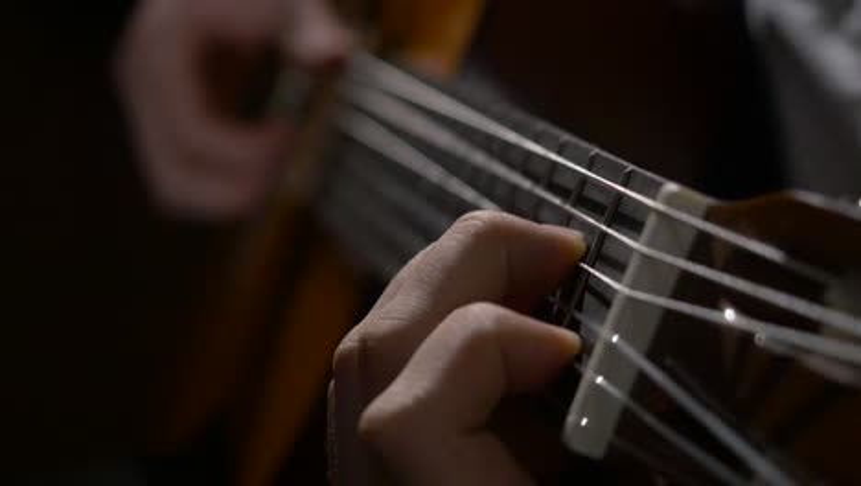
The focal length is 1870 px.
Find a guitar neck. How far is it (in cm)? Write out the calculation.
Position in the image: (473, 173)
Edge pixels: (330, 166), (672, 185)
Apparent size = √((672 − 330)² + (185 − 166)²) = 343 px
Actual size ≈ 8.2 cm
Distance from the camera = focal length × actual size ÷ apparent size = 1870 × 8.2 ÷ 343 = 44.7 cm
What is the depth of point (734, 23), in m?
0.45
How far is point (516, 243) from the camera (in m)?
0.34
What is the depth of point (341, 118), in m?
0.57
